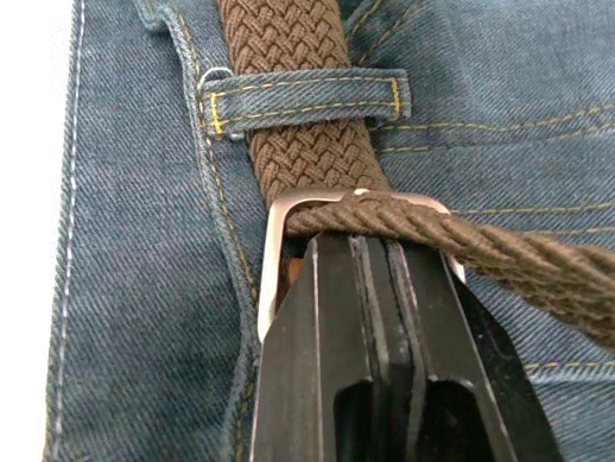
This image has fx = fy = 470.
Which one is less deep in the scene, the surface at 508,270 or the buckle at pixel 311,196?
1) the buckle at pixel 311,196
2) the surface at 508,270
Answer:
2
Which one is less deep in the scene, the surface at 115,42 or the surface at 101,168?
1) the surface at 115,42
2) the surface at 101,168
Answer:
2
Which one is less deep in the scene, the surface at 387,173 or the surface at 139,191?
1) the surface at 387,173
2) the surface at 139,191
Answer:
2
